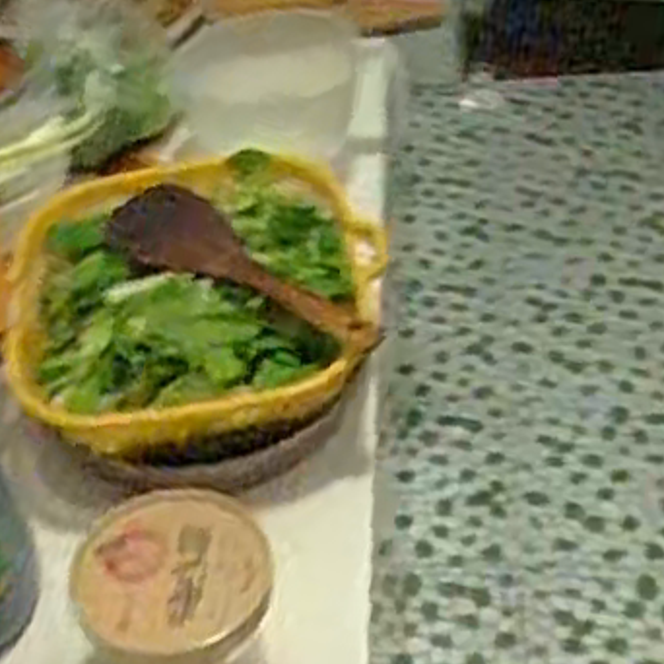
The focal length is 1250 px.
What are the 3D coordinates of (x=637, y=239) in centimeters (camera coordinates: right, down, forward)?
(58.4, -17.8, 244.3)

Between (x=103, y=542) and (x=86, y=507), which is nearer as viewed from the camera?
(x=103, y=542)

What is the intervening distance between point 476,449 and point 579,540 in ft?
0.726

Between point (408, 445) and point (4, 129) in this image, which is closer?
point (4, 129)

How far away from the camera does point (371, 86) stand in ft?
3.775

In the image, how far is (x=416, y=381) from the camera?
2.126 m

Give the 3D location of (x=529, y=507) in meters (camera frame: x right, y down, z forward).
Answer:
(0.293, 0.261, 1.915)

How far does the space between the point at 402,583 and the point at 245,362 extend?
3.572 ft

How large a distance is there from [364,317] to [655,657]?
1.095 metres

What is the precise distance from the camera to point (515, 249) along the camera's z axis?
243.9 centimetres

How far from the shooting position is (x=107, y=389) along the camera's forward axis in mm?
770

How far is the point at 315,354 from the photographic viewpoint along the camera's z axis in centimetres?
77.7

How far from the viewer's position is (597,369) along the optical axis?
215.5cm

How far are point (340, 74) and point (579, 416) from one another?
1.041m

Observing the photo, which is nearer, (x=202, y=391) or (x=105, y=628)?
(x=105, y=628)

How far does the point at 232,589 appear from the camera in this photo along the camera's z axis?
623 millimetres

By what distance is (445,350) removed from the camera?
7.198 ft

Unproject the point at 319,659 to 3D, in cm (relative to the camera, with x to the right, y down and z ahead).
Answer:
(-0.8, 18.0, 70.0)

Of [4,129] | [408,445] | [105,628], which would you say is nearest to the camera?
[105,628]

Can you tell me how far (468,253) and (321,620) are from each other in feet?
5.759

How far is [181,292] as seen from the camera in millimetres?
795

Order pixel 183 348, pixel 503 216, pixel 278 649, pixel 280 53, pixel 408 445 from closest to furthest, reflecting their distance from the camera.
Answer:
pixel 278 649 < pixel 183 348 < pixel 280 53 < pixel 408 445 < pixel 503 216

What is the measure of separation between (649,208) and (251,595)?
6.703 ft
